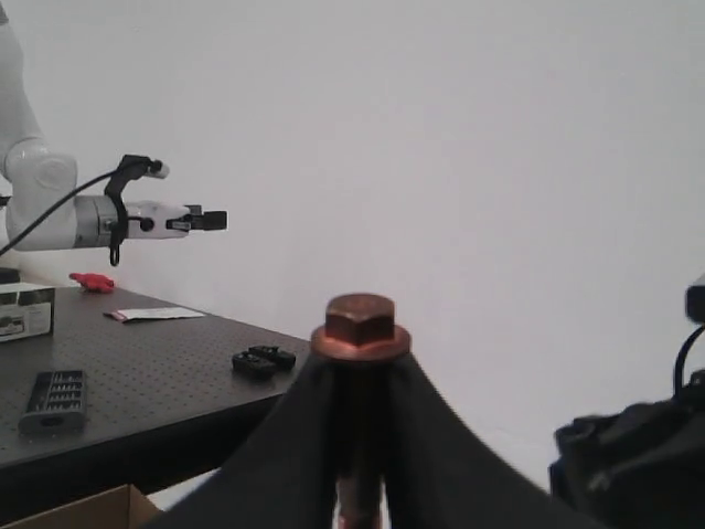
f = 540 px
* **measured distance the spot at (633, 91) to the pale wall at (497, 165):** 21 cm.
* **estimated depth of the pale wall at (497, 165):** 86 cm.
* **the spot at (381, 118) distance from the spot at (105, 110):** 99 cm.
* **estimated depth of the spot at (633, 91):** 73 cm.
